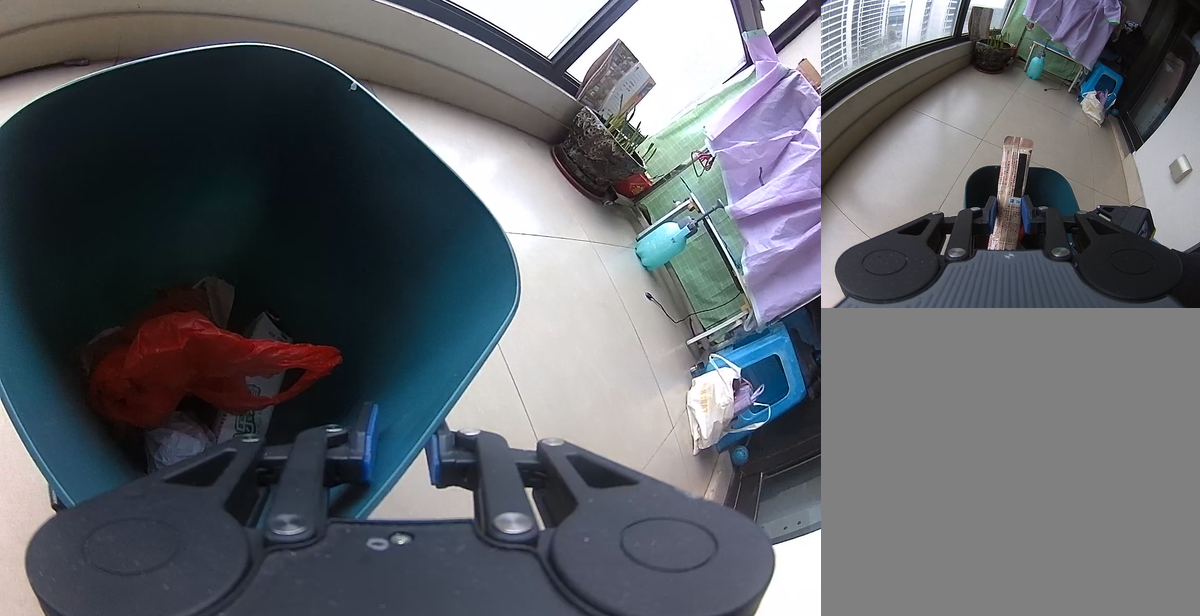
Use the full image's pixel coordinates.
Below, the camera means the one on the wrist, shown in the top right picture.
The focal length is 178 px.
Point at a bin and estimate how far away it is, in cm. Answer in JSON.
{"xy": [1048, 187], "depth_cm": 37.5}
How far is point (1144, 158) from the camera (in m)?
0.760
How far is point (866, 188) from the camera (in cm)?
42.5
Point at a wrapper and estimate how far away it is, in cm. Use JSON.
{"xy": [1014, 175], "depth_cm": 14.5}
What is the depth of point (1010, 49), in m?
1.150
